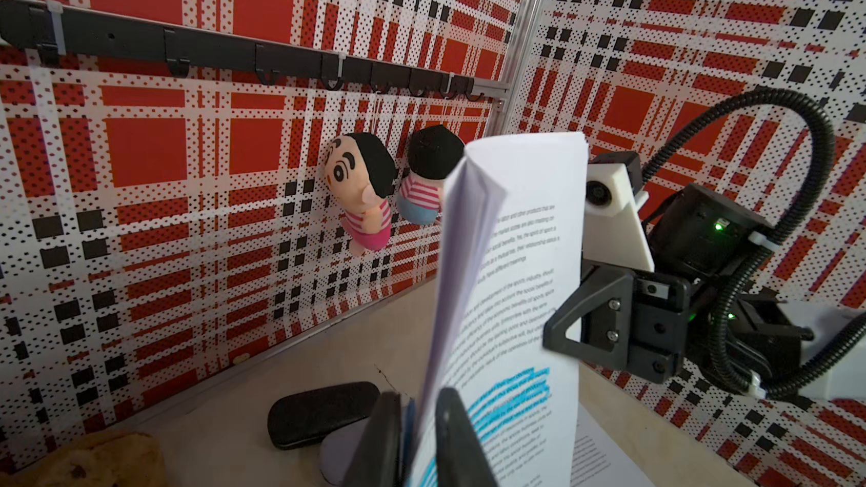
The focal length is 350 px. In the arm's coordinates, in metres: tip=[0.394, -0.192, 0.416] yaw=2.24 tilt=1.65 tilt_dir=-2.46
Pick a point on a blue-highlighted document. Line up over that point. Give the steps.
Blue-highlighted document: at (507, 367)
Going straight down, the gripper lands at: (415, 406)
Error right in the image: about 0.067 m
Error up in the image: about 0.086 m
Image right, in the arm's axes = (cos(yaw), sin(yaw)) = (cos(2.24), sin(2.24)) = (-0.620, 0.784)
Image up, in the arm's axes = (-sin(yaw), cos(yaw)) = (-0.784, -0.620)
Move = error right * image right + error up * image up = 0.067 * (-0.620, 0.784) + 0.086 * (-0.784, -0.620) = (-0.109, -0.001) m
Target = tip + move = (0.394, -0.192) + (-0.109, -0.001) = (0.285, -0.193) m
Length of the move = sqrt((-0.109)^2 + (-0.001)^2) = 0.109 m
Lined up before moving (within 0.02 m)? 0.109 >= 0.02, so no
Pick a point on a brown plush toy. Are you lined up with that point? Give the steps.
Brown plush toy: at (97, 480)
Going straight down, the gripper lands at: (415, 406)
Error right in the image: about -0.243 m
Error up in the image: about 0.137 m (measured parallel to the ground, though from here the point appears below the landing spot)
Image right, in the arm's axes = (cos(yaw), sin(yaw)) = (cos(2.24), sin(2.24)) = (-0.620, 0.784)
Image up, in the arm's axes = (-sin(yaw), cos(yaw)) = (-0.784, -0.620)
Move = error right * image right + error up * image up = -0.243 * (-0.620, 0.784) + 0.137 * (-0.784, -0.620) = (0.043, -0.275) m
Target = tip + move = (0.394, -0.192) + (0.043, -0.275) = (0.437, -0.467) m
Length of the move = sqrt(0.043^2 + (-0.275)^2) = 0.278 m
Lined up (within 0.02 m)? 0.278 >= 0.02, so no
